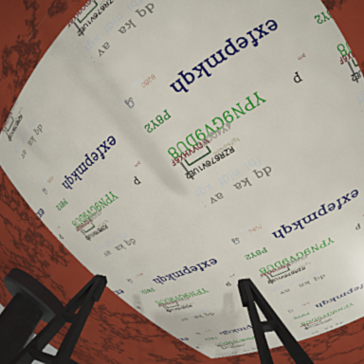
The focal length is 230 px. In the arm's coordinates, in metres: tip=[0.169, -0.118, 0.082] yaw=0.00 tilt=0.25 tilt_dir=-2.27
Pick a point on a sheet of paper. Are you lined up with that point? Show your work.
Sheet of paper: pixel (212, 165)
Going straight down, the gripper lands at: (183, 240)
Gap right in the picture ~ 0.014 m
Gap up in the picture ~ 0.046 m
Picture right, in the arm's axes = (cos(yaw), sin(yaw)) = (cos(0.00), sin(0.00)) = (1.000, 0.000)
Picture up, in the arm's axes = (-sin(yaw), cos(yaw)) = (0.000, 1.000)
Move = gap right * picture right + gap up * picture up = 0.014 * (1.000, 0.000) + 0.046 * (0.000, 1.000) = (0.014, 0.046) m
Target = tip + move = (0.169, -0.118) + (0.014, 0.046) = (0.183, -0.072) m
Length of the move = sqrt(0.014**2 + 0.046**2) = 0.048 m
Lined up (within 0.02 m)? 0.048 >= 0.02, so no
